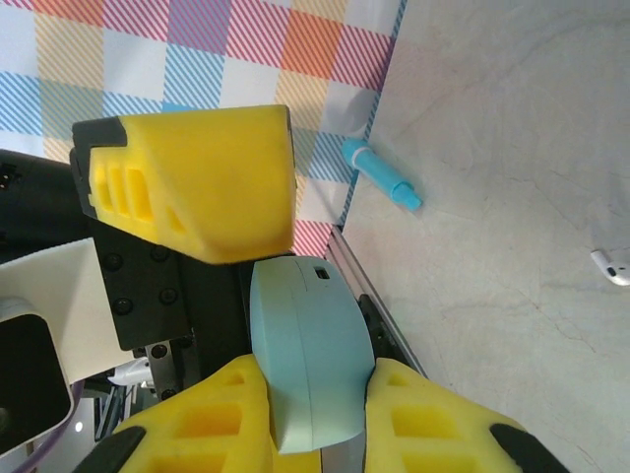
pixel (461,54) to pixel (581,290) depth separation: 16 centimetres
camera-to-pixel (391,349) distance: 50 centimetres
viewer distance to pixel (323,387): 8 centimetres
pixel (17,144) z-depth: 60 centimetres
